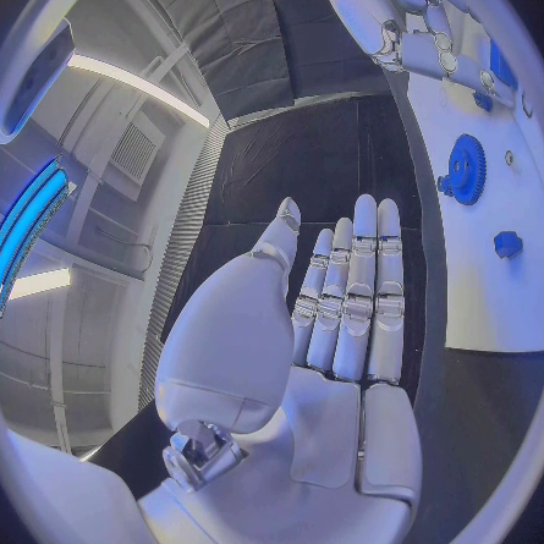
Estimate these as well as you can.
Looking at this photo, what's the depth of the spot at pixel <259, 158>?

Approximately 101.2 centimeters.

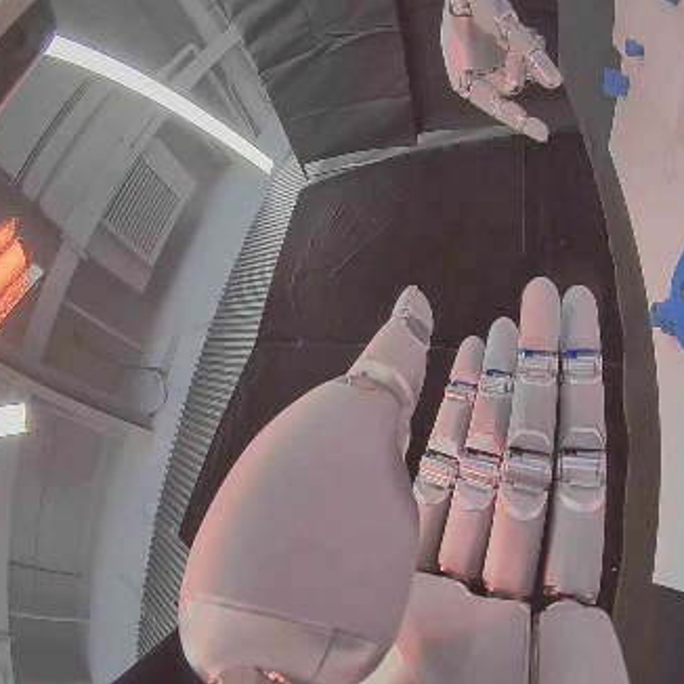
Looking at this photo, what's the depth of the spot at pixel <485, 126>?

Approximately 101.6 centimeters.

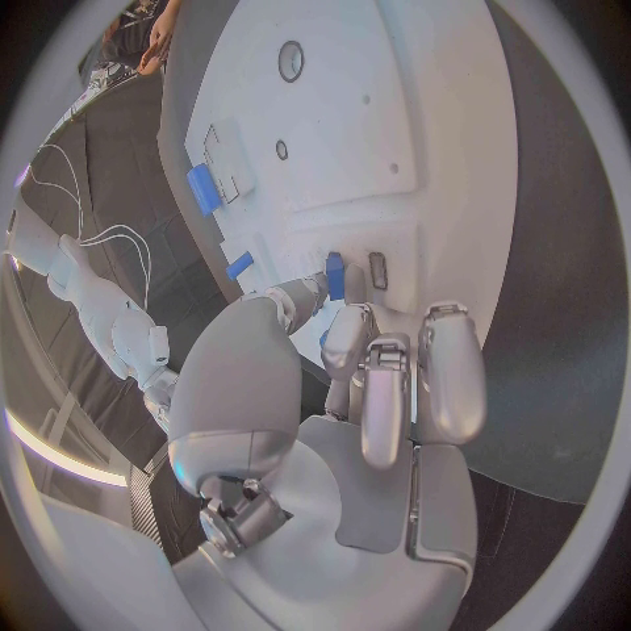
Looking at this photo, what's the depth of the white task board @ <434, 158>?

Approximately 6.0 centimeters.

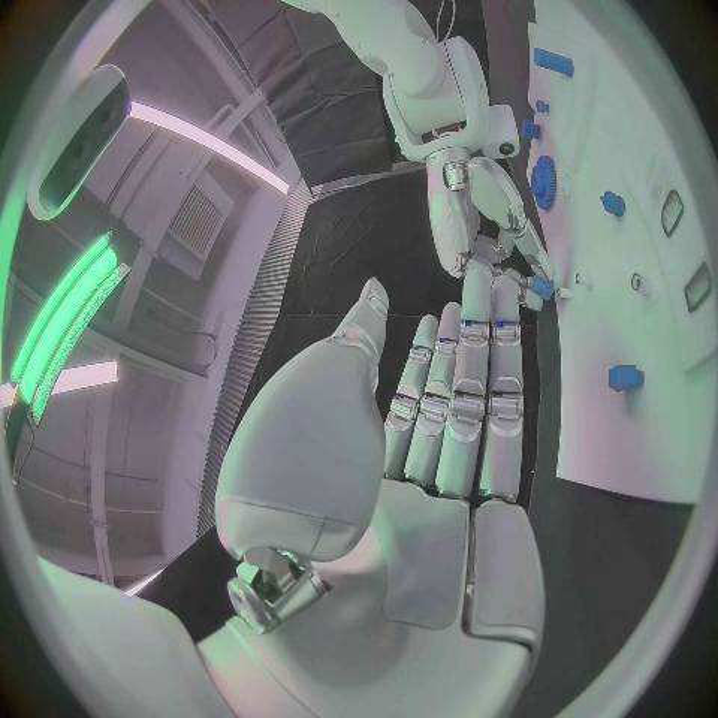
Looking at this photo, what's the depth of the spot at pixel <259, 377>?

Approximately 110.0 centimeters.

